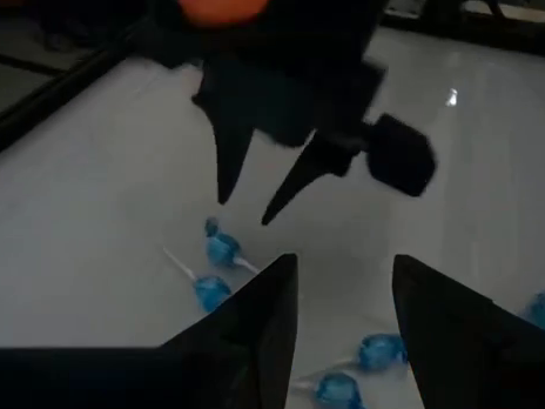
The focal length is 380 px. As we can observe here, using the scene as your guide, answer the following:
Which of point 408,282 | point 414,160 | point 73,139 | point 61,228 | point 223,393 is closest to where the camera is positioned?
point 223,393

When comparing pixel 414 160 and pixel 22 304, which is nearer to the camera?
pixel 414 160

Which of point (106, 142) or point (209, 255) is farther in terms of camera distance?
point (106, 142)

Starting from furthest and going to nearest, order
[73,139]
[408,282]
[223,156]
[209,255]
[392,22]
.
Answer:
[392,22] → [73,139] → [209,255] → [223,156] → [408,282]

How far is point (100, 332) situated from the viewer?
0.832 ft

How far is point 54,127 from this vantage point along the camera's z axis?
397 mm

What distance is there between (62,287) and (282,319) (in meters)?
0.249

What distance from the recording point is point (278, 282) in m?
0.085

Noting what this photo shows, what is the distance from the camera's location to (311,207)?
12.54 inches

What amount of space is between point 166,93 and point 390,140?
30.9 centimetres

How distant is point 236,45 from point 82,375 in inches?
5.79

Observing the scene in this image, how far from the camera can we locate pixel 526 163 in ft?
1.145

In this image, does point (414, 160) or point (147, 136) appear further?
point (147, 136)

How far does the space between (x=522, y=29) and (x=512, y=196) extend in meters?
0.333

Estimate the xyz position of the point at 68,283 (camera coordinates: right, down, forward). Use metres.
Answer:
(-0.139, 0.055, 0.278)

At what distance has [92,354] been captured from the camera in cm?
3.6

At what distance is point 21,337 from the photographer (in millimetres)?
253

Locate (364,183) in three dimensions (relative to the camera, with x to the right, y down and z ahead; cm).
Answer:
(8.3, -1.9, 33.5)

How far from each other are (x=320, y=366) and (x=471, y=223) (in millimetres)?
176

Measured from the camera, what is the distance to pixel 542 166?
346mm

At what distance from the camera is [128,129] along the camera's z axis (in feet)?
1.289

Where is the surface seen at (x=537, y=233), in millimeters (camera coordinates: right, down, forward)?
(221, 24, 292)

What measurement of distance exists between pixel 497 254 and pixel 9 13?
2.952 meters
